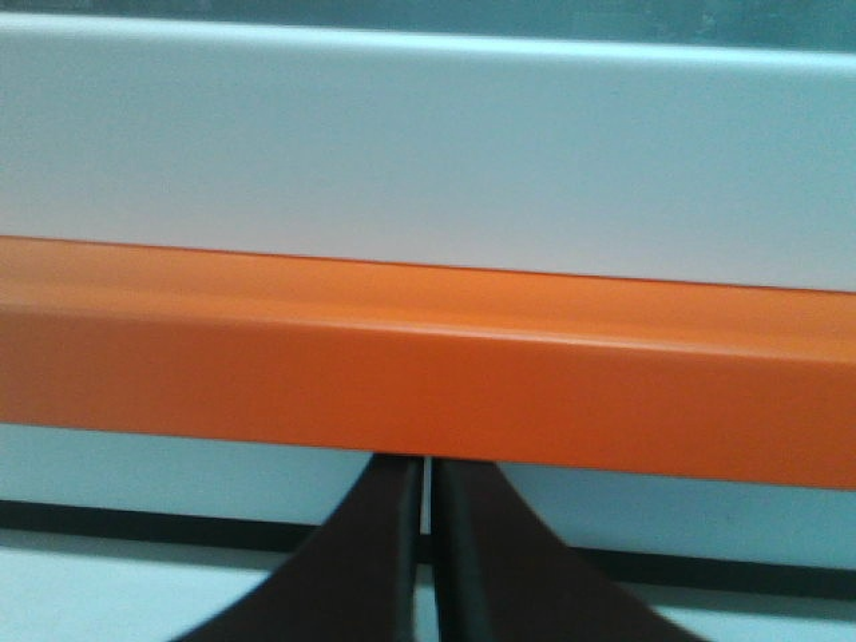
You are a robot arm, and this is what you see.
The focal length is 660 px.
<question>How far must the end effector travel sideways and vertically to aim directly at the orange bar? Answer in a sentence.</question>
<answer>Lining up the fingers on the orange bar means moving them 3.9 centimetres to the right and 2.7 centimetres up.</answer>
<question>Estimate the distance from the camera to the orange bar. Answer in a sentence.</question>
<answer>Along the camera's viewing axis, the orange bar is 9.3 centimetres out.</answer>
